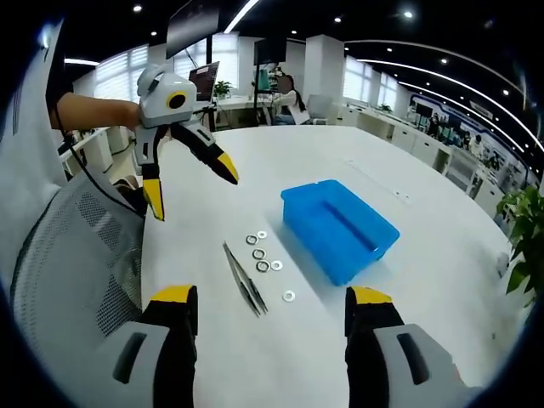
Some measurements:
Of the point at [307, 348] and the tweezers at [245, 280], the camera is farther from the tweezers at [245, 280].
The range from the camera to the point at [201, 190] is 0.369 m.
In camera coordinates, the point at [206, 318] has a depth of 0.169 m.
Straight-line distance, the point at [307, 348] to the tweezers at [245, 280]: 0.116 m.
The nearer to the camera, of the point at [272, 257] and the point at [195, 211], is the point at [272, 257].
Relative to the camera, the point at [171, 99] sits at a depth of 0.166 m.
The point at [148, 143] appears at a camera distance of 0.177 m.
